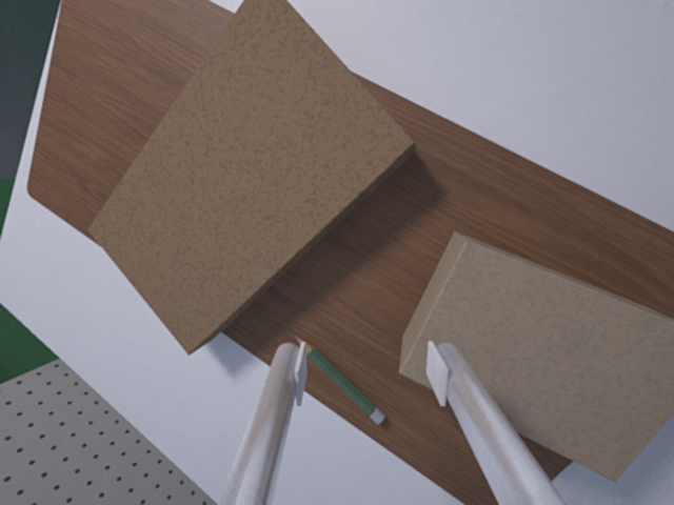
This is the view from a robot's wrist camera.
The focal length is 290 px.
the pencil @ 343,383 depth estimate (centimeters)	22.1
the spot at pixel 134,470 camera range (centimeters)	45.7
the spot at pixel 4,213 distance from lens (centimeters)	156.1
d(the spot at pixel 134,470, the box @ 246,172) (centimeters)	54.8
the box @ 246,172 depth (from camera) (centimeters)	19.0
the spot at pixel 155,274 distance to camera (centimeters)	22.6
the pencil @ 343,383 → the spot at pixel 4,213 length (centimeters)	227.3
camera-to-spot at pixel 190,258 distance (centimeters)	21.4
